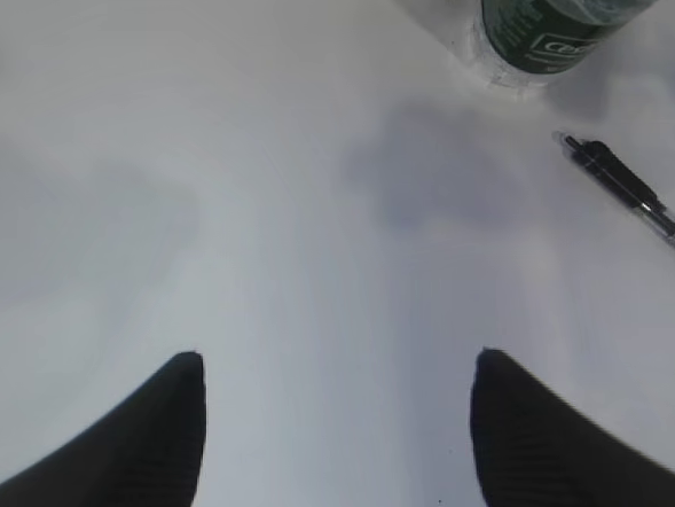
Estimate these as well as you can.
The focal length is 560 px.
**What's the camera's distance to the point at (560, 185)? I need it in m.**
0.305 m

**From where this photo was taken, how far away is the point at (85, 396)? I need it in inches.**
11.2 in

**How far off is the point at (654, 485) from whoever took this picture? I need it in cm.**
7.2 cm

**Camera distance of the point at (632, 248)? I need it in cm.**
30.6 cm

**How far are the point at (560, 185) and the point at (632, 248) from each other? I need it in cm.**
5.0 cm

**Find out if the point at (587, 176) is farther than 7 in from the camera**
Yes

